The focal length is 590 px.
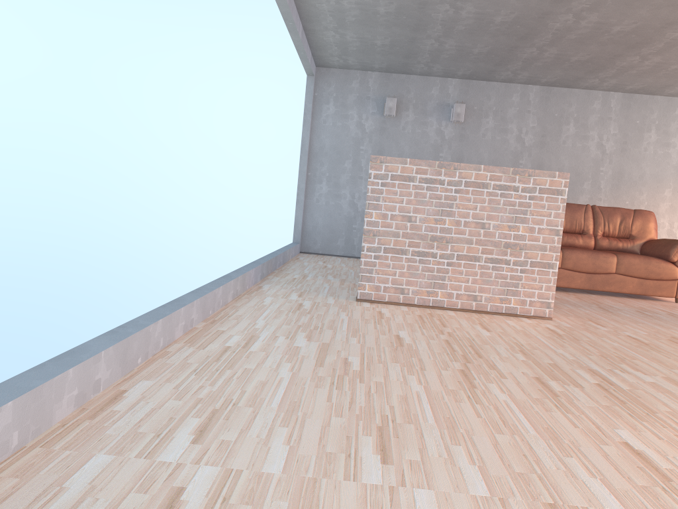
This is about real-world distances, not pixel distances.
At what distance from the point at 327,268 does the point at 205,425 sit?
4582mm

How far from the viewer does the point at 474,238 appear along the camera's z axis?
4204 millimetres

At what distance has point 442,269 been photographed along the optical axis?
4.23m

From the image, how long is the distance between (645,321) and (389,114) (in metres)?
4.27

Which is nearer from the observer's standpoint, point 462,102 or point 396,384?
point 396,384

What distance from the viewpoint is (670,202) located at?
7692 mm

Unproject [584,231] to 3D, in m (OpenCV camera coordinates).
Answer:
(2.81, -0.26, 6.73)

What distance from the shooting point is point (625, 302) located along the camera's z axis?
5.72m

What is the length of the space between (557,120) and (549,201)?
4.00 meters

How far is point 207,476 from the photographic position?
55.5 inches

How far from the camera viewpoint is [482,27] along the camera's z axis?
5.54 m

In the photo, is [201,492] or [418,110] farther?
[418,110]

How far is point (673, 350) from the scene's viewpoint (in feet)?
11.6

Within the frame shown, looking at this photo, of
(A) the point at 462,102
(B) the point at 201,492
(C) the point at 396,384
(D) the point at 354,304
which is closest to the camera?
(B) the point at 201,492

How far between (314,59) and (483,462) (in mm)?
6491

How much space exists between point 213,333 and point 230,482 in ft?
5.05

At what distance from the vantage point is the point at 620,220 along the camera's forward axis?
675 centimetres

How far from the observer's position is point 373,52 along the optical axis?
678cm

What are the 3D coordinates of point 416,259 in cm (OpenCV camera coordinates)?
(56, 4, 423)

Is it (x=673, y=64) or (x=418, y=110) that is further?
(x=418, y=110)

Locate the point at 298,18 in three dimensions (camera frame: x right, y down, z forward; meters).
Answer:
(-0.39, -2.30, 5.71)

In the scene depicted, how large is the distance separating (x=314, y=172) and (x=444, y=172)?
386 centimetres

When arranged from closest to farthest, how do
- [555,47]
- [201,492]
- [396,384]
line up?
[201,492], [396,384], [555,47]
